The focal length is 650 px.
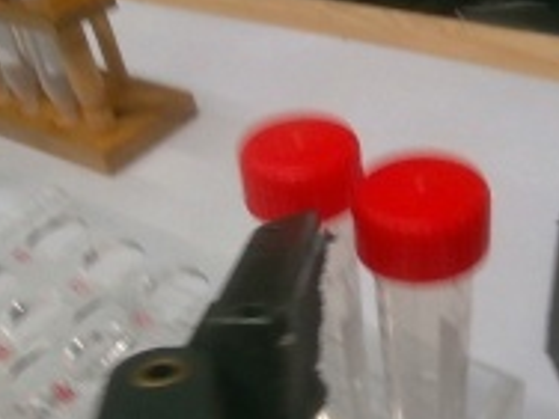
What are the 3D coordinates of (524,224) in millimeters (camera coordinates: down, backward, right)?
(6, -265, 105)

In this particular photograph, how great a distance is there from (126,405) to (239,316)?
0.014 metres

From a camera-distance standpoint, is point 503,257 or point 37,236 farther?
point 503,257

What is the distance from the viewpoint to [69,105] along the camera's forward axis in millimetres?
365

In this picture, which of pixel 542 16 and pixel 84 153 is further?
pixel 542 16

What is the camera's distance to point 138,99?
380 millimetres

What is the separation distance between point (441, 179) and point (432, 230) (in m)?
0.011

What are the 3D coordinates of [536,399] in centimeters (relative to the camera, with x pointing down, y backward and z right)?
(6.3, -20.0, 8.4)

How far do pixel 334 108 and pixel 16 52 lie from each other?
0.169 m

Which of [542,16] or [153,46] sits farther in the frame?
[542,16]

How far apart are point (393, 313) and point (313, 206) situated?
21 millimetres

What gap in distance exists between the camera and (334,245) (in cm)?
9.4

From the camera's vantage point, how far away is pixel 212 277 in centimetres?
17.2

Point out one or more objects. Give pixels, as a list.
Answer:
- clear plastic rack (16, 322)

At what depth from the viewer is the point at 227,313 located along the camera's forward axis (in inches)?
2.76

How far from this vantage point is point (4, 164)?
1.229 ft

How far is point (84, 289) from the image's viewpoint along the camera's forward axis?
0.176m

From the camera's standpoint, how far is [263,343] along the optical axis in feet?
0.226
